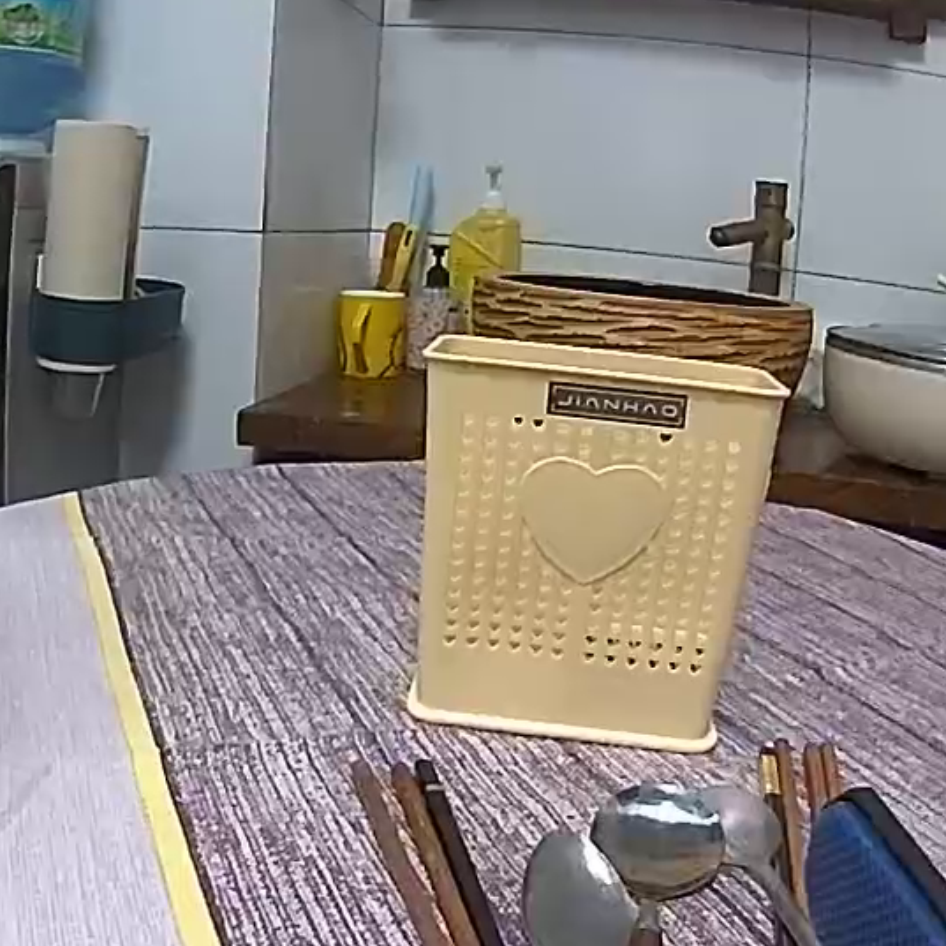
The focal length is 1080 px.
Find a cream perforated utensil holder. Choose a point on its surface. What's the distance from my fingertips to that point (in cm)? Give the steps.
Where the fingertips would meet: pixel (366, 779), depth ≈ 13.1 cm
Cream perforated utensil holder: pixel (594, 487), depth ≈ 40.7 cm
Ahead = object depth − fingertip depth = 40.7 − 13.1 = 27.6 cm
Right of the fingertips ≈ 8.6 cm
Down from the fingertips ≈ -3.9 cm
Total distance = √(ahead² + right² + down²) = √(27.6² + 8.6² + (-3.9)²) = 29.2 cm
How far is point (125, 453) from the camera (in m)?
1.227
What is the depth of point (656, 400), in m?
0.394
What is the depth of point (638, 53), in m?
1.334
